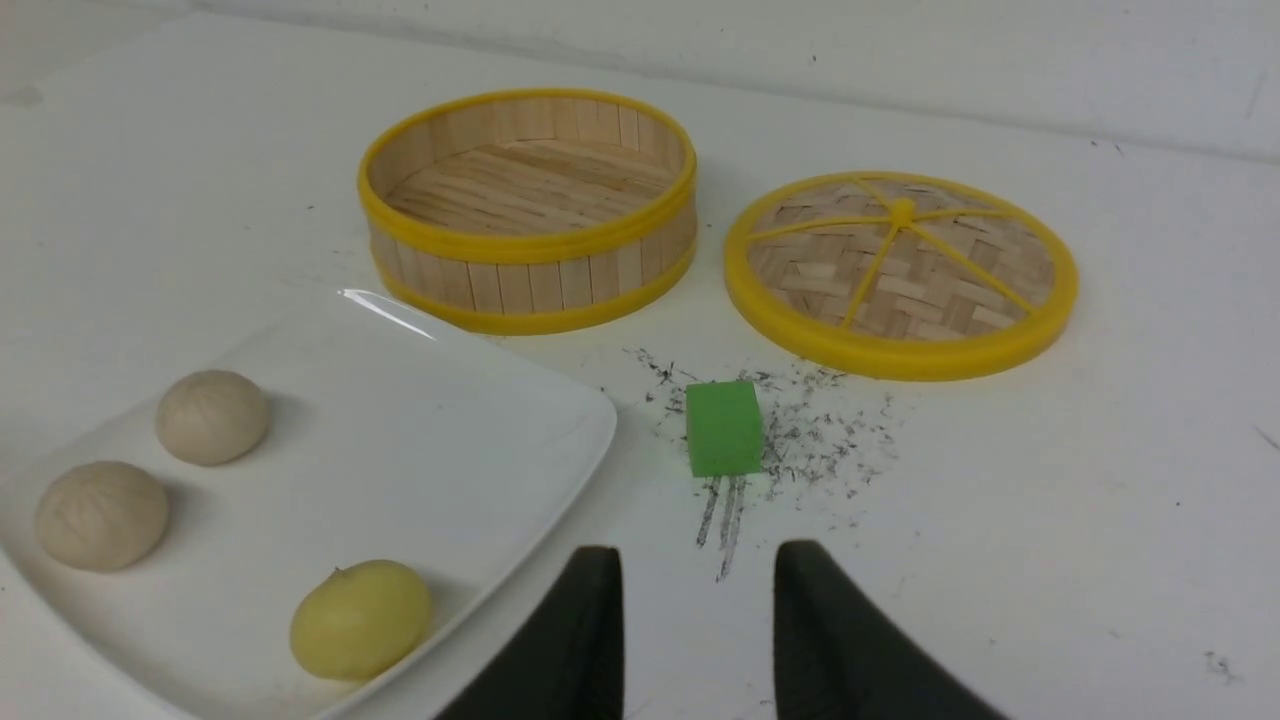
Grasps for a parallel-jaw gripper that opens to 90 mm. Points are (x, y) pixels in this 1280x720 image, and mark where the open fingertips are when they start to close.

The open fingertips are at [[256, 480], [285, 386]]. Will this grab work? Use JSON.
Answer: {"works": false, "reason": "slips"}

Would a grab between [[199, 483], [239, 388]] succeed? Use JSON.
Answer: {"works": true}

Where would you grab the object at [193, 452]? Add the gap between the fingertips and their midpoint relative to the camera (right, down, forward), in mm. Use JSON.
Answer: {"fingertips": [[143, 462], [292, 407]], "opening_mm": 74, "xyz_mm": [-229, 30, 474]}

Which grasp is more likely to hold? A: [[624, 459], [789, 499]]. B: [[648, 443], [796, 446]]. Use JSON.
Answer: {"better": "B", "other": "slips"}

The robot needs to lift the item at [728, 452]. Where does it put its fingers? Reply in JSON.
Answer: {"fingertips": [[666, 443], [776, 440]]}

